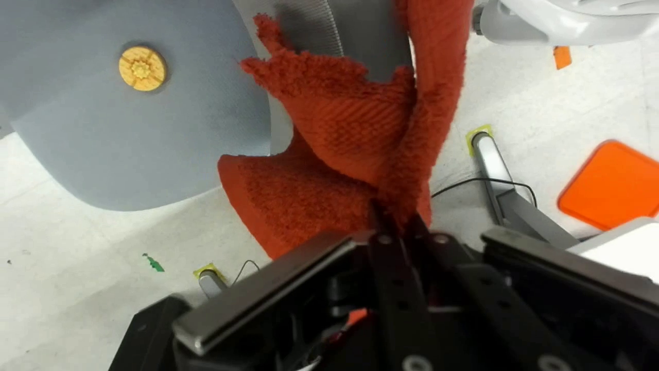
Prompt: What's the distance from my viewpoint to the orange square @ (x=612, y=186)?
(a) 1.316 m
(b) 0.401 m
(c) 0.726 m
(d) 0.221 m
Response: (a)

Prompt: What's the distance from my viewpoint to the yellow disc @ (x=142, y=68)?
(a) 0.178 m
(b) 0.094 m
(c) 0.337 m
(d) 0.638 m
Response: (d)

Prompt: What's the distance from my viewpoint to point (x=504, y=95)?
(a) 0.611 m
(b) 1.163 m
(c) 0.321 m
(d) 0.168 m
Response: (b)

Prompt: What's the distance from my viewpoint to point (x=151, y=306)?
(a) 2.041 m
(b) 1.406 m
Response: (b)

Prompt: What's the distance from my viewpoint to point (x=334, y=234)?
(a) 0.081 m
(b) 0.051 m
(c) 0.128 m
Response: (c)

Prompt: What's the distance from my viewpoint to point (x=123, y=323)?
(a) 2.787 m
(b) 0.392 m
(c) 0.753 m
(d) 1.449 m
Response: (d)

